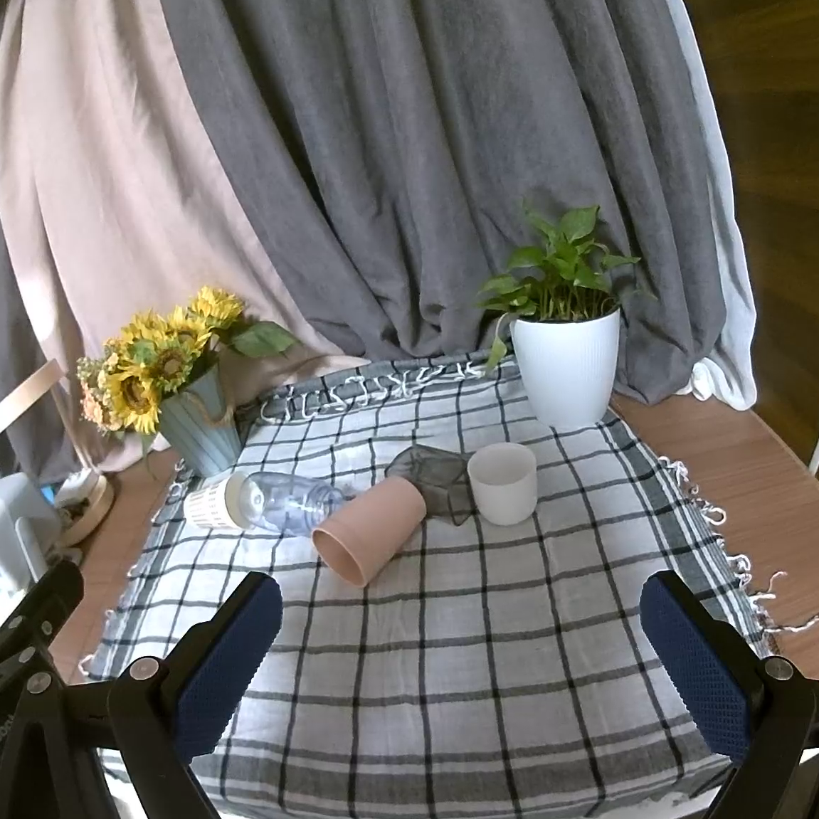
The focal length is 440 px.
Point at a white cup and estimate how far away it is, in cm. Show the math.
Position in the image: (503, 472)
Edges: (500, 442), (505, 525)
Size in pixels = √((505 − 500)² + (525 − 442)²) = 83 px
Real size ≈ 8.4 cm
Distance = focal length × real size ÷ size in pixels = 440 × 8.4 ÷ 83 = 44.5 cm
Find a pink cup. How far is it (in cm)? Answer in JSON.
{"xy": [356, 539], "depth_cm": 37.8}
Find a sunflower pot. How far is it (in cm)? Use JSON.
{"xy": [198, 427], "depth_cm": 56.0}
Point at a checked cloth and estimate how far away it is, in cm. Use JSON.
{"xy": [491, 687], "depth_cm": 30.4}
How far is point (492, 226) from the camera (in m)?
0.597
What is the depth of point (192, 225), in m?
0.502
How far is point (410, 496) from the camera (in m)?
0.435
